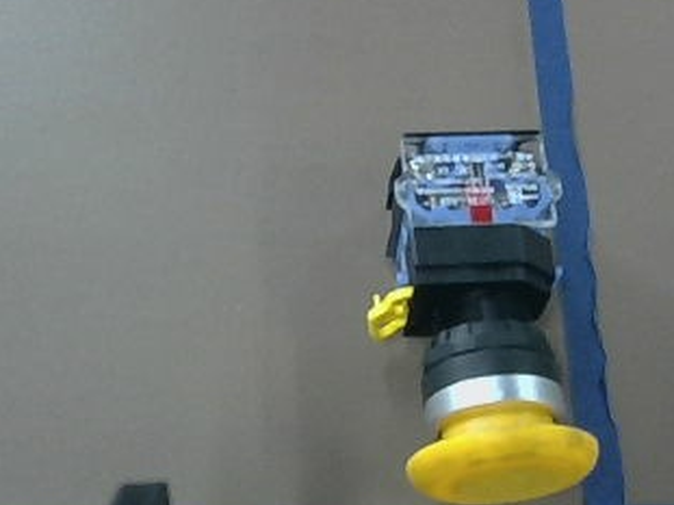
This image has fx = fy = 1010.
From where this photo was taken, how far away is point (154, 399) in cm? Return JSON. Answer: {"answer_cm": 22.7}
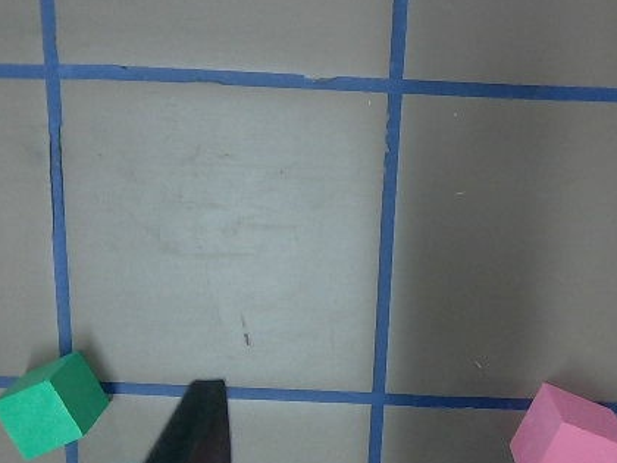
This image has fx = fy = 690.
From where this photo was taken, how far away is point (162, 372) in cm? Return JSON. Answer: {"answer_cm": 54.7}
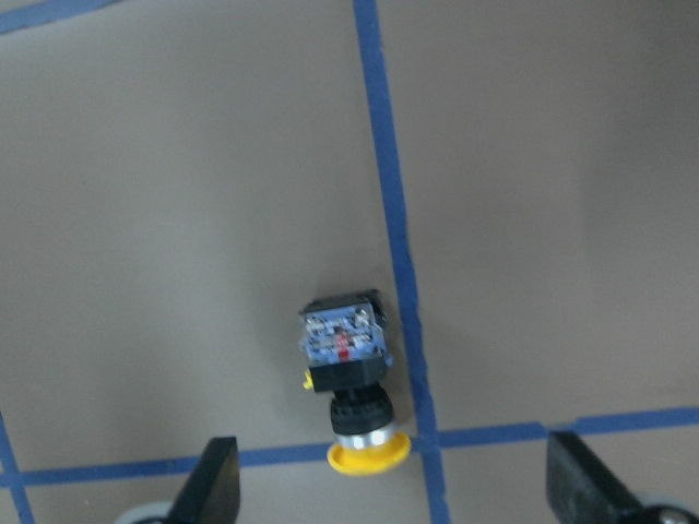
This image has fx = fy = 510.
From where this photo was taken, how far away is point (326, 448) in cm? Return JSON. Answer: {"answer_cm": 26.1}
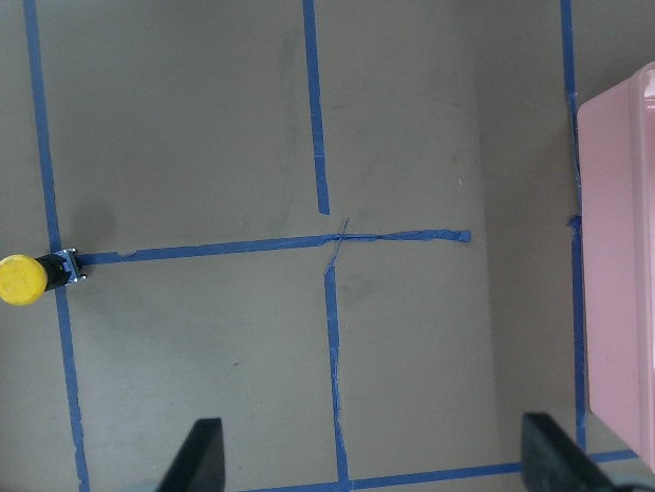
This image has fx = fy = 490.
From where this photo was taken, how far away is point (43, 181) in cm? Return JSON. Answer: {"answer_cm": 43.8}
